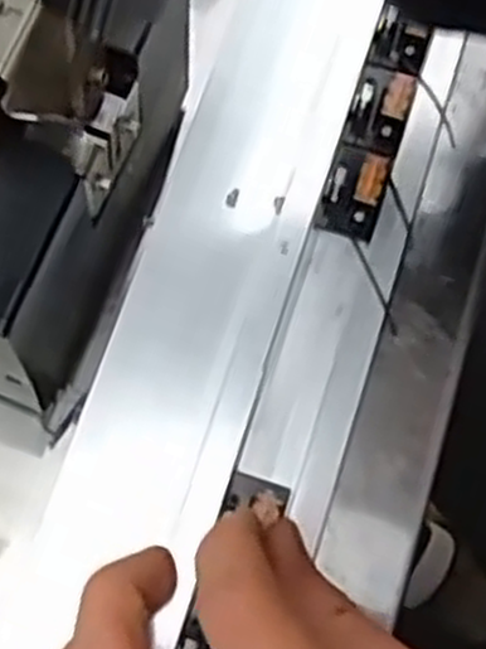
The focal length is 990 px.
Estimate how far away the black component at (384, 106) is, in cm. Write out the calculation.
Endpoints: (393, 70), (369, 150)
Physical size ~ 2.7 cm
Size in pixels = sqrt((393 - 369)**2 + (150 - 70)**2) = 84 px
Depth = focal length * physical size / size in pixels = 990 * 2.7 / 84 = 31.8 cm
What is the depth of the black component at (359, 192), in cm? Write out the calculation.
Endpoints: (369, 150), (340, 235)
Physical size ~ 2.8 cm
Size in pixels = sqrt((369 - 340)**2 + (235 - 150)**2) = 90 px
Depth = focal length * physical size / size in pixels = 990 * 2.8 / 90 = 30.8 cm
